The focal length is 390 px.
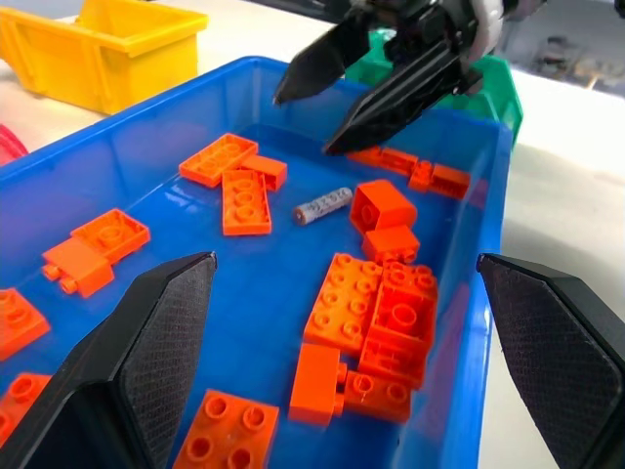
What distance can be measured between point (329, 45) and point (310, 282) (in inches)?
5.72

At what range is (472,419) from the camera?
118 millimetres

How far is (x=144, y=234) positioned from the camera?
221 millimetres

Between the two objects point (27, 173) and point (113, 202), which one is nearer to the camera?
point (27, 173)

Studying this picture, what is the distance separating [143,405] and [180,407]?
1.4cm

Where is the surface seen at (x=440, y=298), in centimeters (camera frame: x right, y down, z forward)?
(7.2, 3.5, 21.4)

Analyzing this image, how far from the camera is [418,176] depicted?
0.307m

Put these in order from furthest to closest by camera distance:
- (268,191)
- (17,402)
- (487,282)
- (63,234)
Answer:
1. (268,191)
2. (63,234)
3. (17,402)
4. (487,282)

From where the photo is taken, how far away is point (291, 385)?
0.181 m

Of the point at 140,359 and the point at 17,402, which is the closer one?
the point at 140,359

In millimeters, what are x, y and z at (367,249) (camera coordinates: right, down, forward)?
(35, 8, 242)

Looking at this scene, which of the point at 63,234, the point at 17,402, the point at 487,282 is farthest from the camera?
the point at 63,234

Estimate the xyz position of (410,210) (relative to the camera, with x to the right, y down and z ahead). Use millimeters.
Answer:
(64, -17, 249)

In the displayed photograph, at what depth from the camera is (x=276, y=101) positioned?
0.788 ft

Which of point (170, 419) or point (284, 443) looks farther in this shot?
point (284, 443)

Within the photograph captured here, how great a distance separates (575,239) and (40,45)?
0.486 m

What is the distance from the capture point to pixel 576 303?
69 millimetres

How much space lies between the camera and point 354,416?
0.171 m

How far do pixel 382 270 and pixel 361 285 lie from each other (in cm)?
1.9

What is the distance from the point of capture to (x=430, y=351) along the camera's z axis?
18.1 centimetres

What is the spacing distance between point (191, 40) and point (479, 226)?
1.083ft

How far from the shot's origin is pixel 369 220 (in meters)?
0.255

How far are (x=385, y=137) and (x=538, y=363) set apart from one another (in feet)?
0.451
